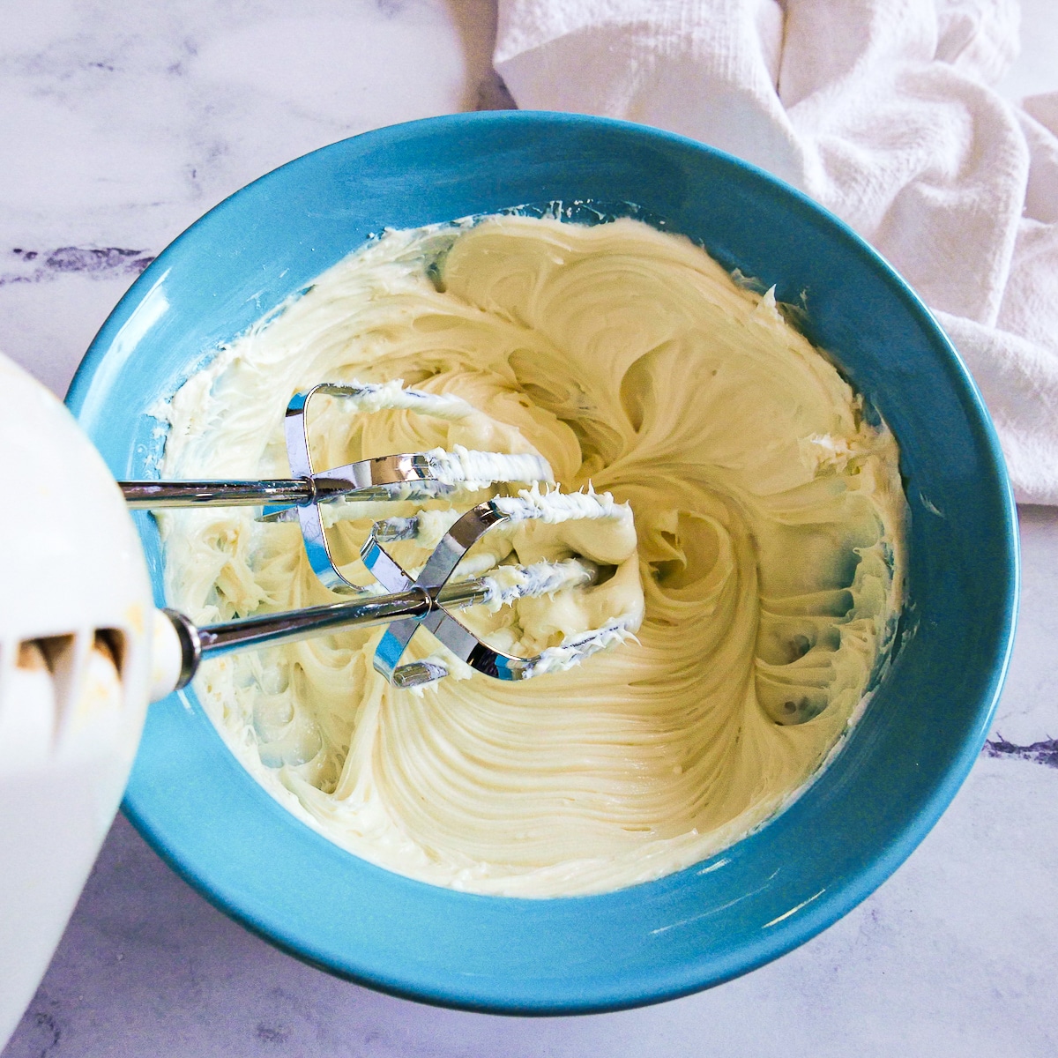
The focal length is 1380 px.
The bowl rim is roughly 9.6 in across.
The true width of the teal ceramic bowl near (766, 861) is 10.1 in.
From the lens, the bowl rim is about 14.4 in away.
